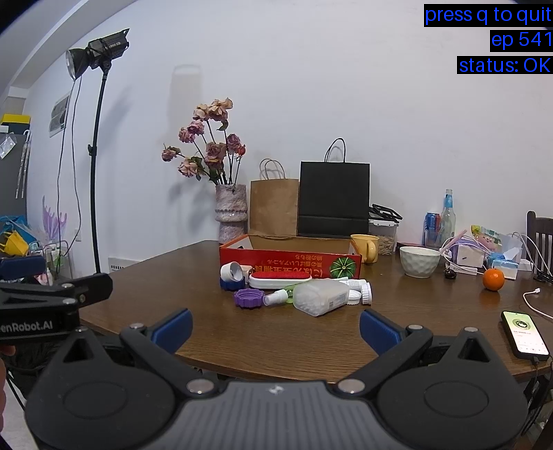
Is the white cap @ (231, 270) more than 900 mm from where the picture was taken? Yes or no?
no
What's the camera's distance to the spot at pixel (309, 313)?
It's about 418 mm away.
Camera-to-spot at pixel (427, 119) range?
About 813 mm.
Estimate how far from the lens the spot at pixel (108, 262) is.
1385 mm from the camera.
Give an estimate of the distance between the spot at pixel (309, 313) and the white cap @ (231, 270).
They're about 183 mm apart.
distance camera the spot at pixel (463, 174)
Maybe 814 mm.
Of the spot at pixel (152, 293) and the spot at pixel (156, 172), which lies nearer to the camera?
The spot at pixel (152, 293), I think.
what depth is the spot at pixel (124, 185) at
Somewhere near 1245 mm.
